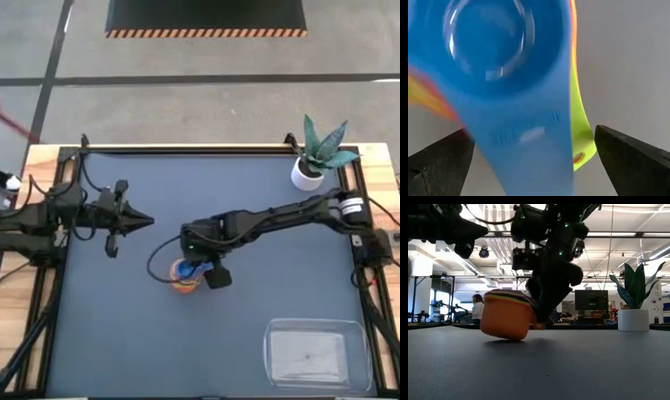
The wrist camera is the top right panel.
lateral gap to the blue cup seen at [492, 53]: 2.4 cm to the left
